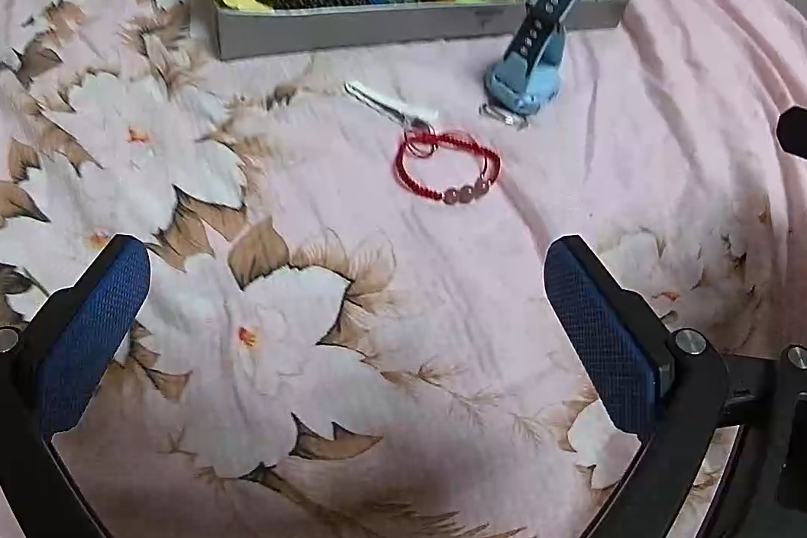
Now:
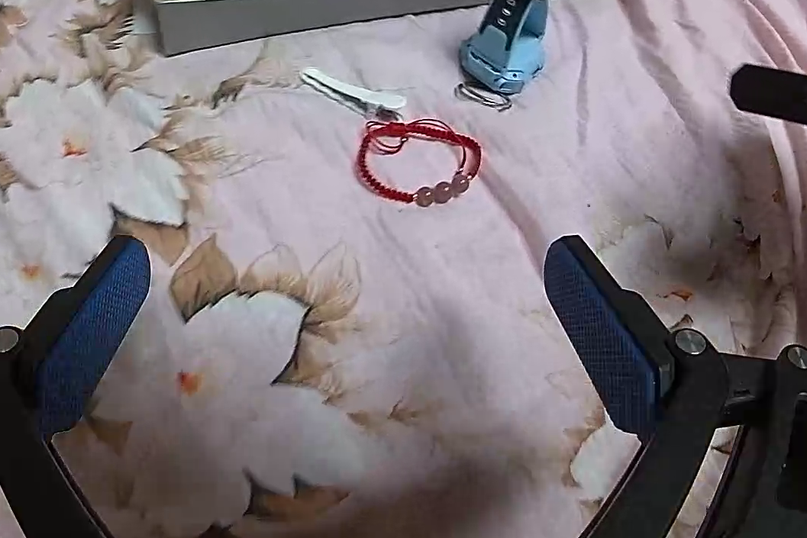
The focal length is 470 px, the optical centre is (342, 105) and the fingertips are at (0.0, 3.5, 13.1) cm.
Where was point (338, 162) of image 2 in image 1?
[378, 163]
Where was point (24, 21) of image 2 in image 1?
[83, 18]
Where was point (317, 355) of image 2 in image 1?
[357, 322]
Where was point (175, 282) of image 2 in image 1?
[233, 256]
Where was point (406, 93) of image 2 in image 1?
[437, 108]
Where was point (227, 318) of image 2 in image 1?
[279, 287]
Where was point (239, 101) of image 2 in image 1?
[291, 105]
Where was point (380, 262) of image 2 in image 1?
[412, 248]
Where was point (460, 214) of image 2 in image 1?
[480, 214]
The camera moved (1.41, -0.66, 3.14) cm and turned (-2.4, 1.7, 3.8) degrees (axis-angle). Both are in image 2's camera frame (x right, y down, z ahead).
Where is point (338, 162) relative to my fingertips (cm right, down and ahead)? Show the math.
Same point in image 1: (378, 163)
Lens distortion: small
Without the rotation = (378, 163) rotated by (2.4, -1.7, -3.8) degrees = (367, 141)
Shift in x = 367 - 338 = 29 px
Pixels from centre = 367 - 342 = 25 px
Depth = (focal length * move right - pixels from centre * move ahead) / shift = (470 * 1.41 - 25 * 3.14) / 29 = (662.7 - 78.5) / 29 = 584.2 / 29 = 20.1 cm
Right of the camera = (x - centre x) * depth / focal length = (338 - 342) * 20.1 / 470 = -0.2 cm
Down from the camera = (y - centre y) * depth / focal length = (162 - 105) * 20.1 / 470 = 2.4 cm
From the fingertips = (right, down, depth) - fingertips = (-0.2, 2.4, 20.1) - (0.0, 3.5, 13.1) = (-0.2, -1.1, 7.0) cm
Between the fingers? no
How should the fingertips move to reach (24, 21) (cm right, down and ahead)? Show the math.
Same point in image 1: (83, 18)
Lens distortion: too large to triangulate
Estimated depth ~ 25.3 cm
Right of the camera ~ -20.9 cm
Down from the camera ~ -5.5 cm
From the fingertips = (right, down, depth) - fingertips = (-20.9, -5.5, 25.3) - (0.0, 3.5, 13.1) = (-20.9, -9.0, 12.2) cm
Between the fingers? no
